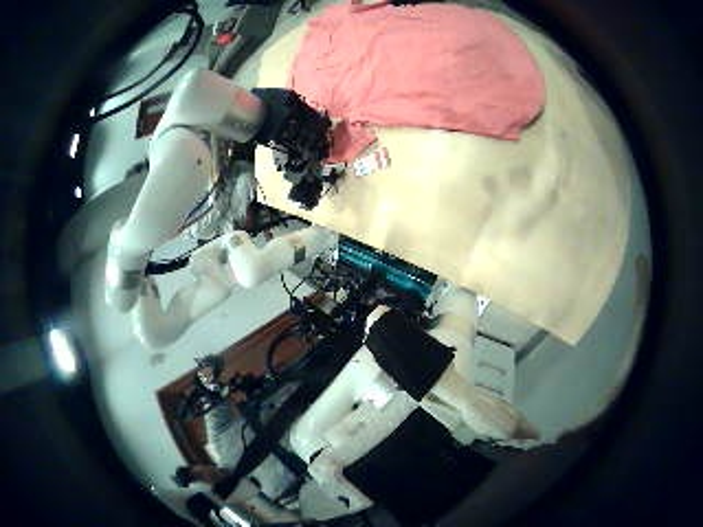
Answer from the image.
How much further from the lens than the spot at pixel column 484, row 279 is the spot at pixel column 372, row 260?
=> 230 mm.
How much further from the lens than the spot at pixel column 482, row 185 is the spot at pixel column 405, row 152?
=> 62 mm.
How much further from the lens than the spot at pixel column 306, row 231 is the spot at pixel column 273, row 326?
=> 982 mm.
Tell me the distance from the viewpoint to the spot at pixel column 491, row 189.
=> 206 mm.
